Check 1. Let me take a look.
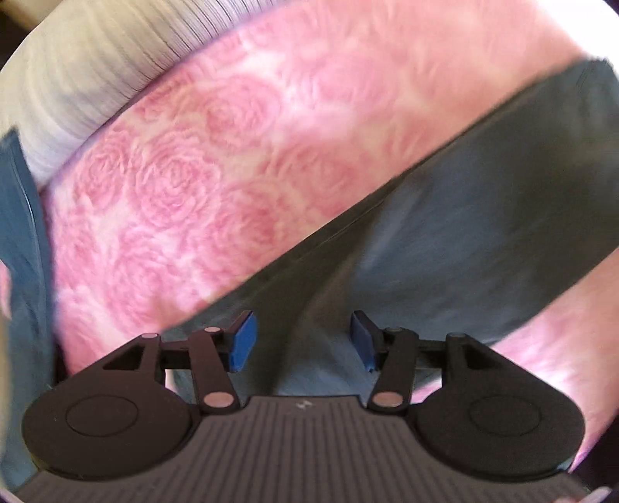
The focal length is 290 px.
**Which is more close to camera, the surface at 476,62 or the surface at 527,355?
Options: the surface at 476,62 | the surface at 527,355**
the surface at 527,355

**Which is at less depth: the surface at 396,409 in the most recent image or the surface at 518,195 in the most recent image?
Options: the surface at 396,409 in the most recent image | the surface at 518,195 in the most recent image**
the surface at 396,409 in the most recent image

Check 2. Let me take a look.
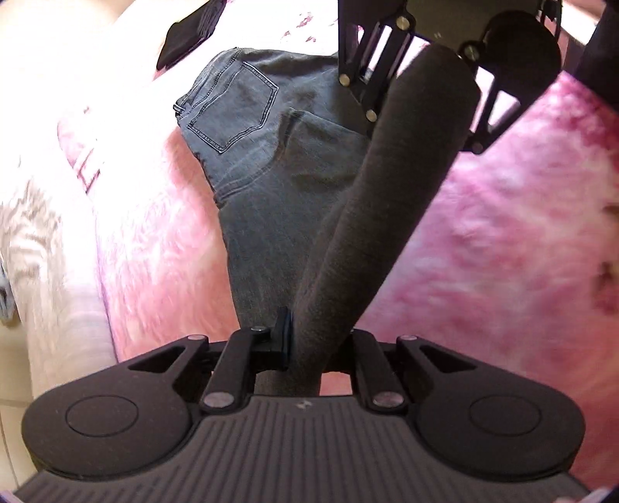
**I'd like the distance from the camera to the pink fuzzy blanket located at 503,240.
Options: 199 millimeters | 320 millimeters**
199 millimeters

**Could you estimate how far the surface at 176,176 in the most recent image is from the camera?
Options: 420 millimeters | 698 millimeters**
420 millimeters

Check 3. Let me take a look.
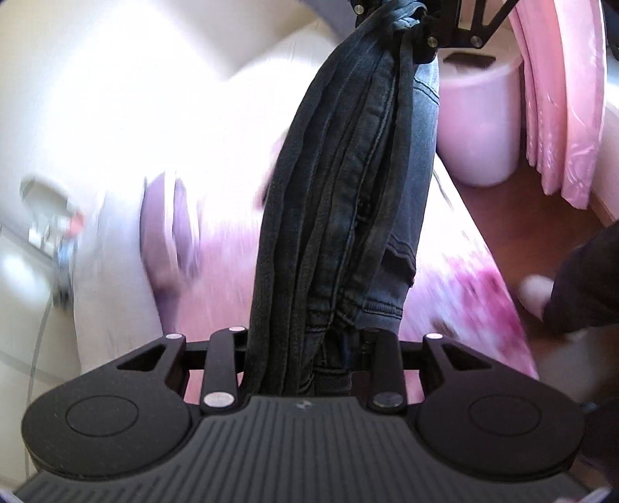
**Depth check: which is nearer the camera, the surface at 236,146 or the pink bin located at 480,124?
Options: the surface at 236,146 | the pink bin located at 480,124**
the pink bin located at 480,124

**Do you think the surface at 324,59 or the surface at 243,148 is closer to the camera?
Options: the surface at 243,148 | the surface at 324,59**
the surface at 324,59

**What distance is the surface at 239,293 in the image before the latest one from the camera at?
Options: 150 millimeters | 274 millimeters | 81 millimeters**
274 millimeters

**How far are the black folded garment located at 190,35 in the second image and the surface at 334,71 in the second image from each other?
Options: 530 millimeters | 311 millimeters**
530 millimeters

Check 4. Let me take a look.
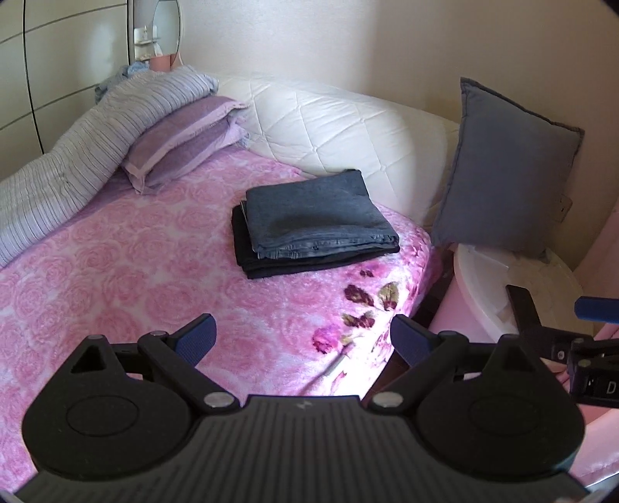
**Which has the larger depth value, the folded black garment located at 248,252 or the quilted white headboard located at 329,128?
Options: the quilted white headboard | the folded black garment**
the quilted white headboard

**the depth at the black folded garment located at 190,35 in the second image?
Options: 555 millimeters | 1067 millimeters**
555 millimeters

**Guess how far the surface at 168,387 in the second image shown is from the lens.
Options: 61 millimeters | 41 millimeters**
61 millimeters

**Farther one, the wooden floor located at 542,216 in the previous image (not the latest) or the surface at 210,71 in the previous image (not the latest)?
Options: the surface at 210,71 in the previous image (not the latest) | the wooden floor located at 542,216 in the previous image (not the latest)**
the surface at 210,71 in the previous image (not the latest)

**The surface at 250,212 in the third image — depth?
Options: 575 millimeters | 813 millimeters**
813 millimeters

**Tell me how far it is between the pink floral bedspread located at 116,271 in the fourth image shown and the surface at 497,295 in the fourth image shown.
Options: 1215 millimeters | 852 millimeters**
852 millimeters

